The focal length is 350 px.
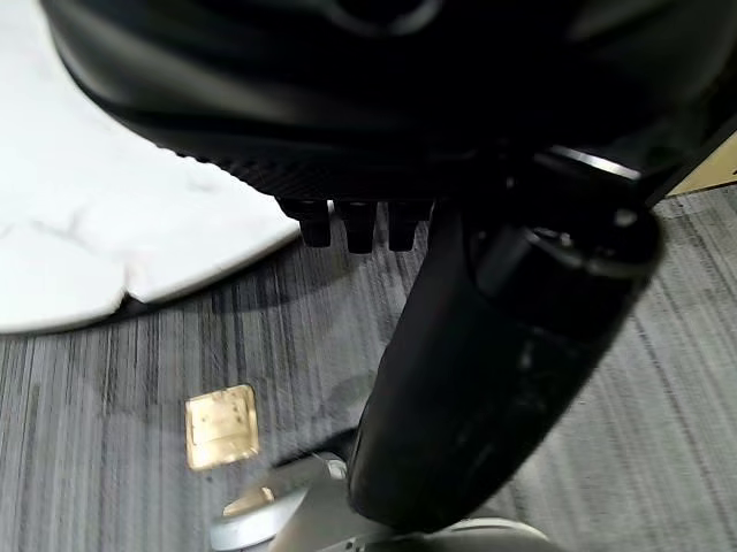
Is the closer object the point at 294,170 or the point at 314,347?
the point at 294,170

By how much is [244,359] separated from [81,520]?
36.4cm

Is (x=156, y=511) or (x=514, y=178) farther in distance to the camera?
(x=156, y=511)

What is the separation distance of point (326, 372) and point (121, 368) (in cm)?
40.0

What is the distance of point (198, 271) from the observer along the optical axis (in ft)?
0.98

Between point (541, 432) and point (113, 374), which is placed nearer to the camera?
point (541, 432)

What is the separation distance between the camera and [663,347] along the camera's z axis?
0.62 meters

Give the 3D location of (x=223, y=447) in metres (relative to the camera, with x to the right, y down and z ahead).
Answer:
(-0.280, 0.274, 0.608)

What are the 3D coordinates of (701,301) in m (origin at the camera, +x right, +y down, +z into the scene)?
(0.592, 0.022, 0.654)

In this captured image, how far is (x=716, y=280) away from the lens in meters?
0.67

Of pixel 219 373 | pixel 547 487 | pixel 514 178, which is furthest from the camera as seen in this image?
pixel 219 373

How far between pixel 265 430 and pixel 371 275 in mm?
342

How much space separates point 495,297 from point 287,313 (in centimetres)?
66.9

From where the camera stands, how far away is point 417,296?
0.07 m

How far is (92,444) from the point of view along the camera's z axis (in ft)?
2.05

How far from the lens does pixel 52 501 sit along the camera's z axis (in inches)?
23.28

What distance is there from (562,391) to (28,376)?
97.0 cm

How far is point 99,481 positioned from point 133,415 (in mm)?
113

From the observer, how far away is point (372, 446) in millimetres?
89

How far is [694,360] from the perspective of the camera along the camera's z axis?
613 millimetres

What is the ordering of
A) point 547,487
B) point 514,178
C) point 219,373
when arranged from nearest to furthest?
point 514,178 → point 547,487 → point 219,373

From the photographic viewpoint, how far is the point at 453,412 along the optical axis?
0.221ft

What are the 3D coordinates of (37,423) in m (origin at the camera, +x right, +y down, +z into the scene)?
(-0.649, 0.250, 0.644)
